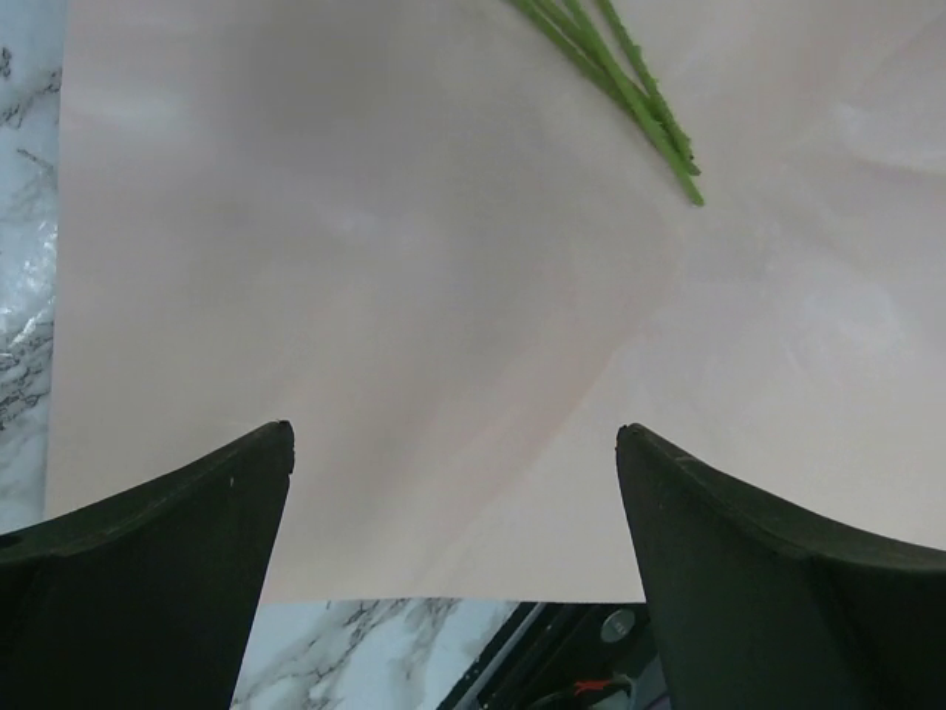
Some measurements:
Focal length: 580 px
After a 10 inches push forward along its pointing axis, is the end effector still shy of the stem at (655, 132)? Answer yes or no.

No.

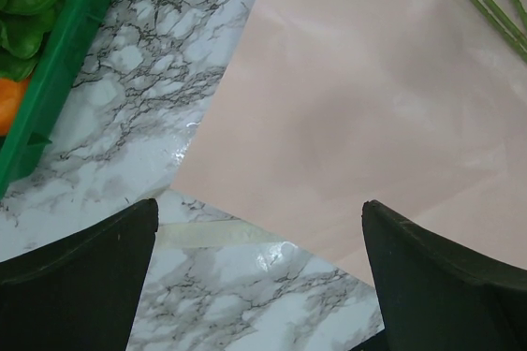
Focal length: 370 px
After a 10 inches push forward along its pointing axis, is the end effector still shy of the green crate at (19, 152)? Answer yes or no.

No.

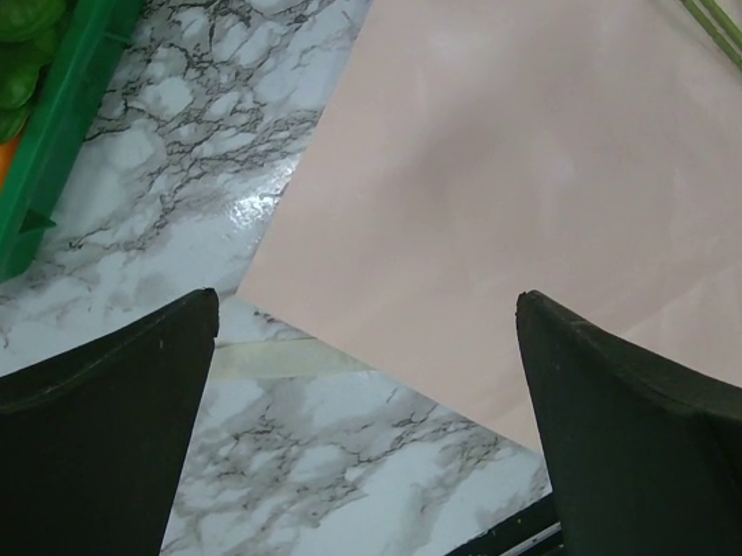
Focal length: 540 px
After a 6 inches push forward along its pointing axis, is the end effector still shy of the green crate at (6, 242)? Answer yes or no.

No.

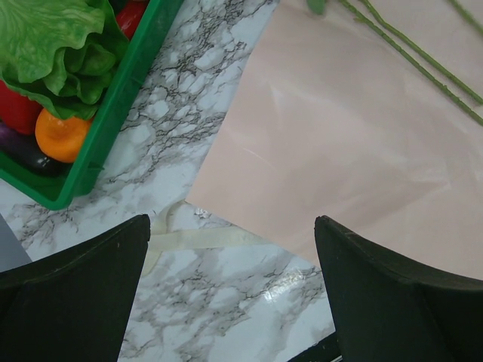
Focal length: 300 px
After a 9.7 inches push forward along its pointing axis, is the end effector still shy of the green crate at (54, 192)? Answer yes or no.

No.

